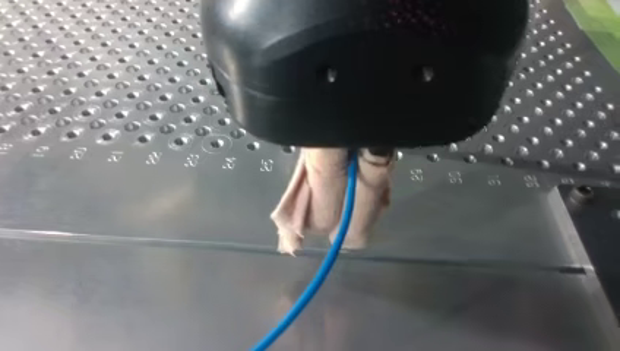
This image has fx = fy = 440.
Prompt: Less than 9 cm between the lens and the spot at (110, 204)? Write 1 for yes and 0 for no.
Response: 0

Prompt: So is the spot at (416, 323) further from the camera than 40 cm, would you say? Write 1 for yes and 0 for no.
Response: 0

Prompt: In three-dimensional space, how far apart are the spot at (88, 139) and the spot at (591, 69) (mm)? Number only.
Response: 333

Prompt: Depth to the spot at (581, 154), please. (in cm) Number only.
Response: 25.1

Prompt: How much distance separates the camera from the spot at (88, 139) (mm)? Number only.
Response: 244

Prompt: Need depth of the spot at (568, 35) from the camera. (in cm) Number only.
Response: 35.2

